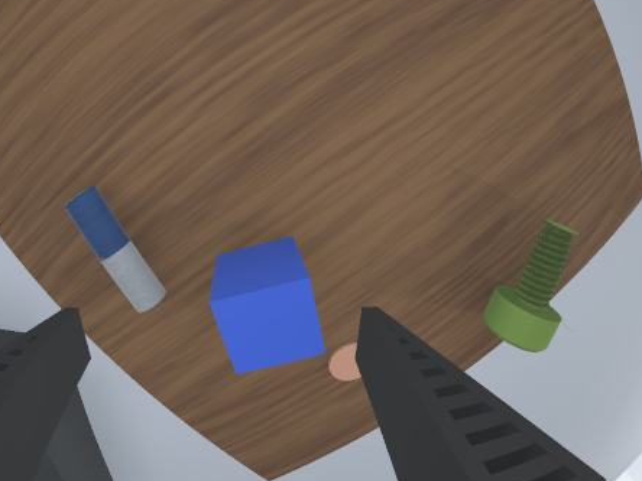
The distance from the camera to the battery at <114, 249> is 114 mm.
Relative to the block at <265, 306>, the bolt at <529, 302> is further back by 43 mm.
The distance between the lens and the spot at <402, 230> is 149 mm.
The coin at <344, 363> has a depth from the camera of 164 mm.
